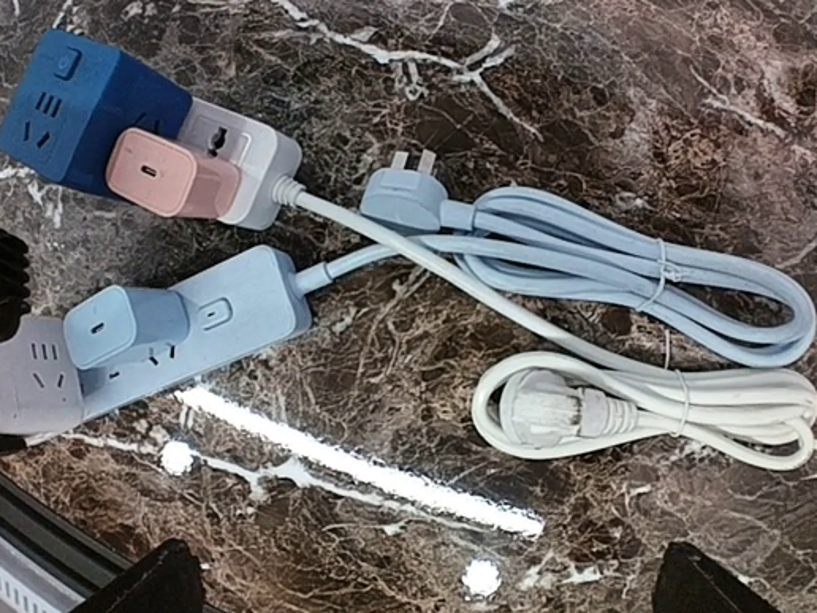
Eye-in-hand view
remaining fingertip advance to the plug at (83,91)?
13 centimetres
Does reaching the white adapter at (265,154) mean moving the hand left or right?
left
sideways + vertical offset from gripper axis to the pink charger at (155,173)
11 centimetres left and 5 centimetres up
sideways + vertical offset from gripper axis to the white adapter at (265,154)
7 centimetres left and 5 centimetres up
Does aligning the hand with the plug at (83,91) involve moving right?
no
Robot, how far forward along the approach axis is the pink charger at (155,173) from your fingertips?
13 centimetres
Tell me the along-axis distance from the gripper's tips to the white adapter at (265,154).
17 centimetres
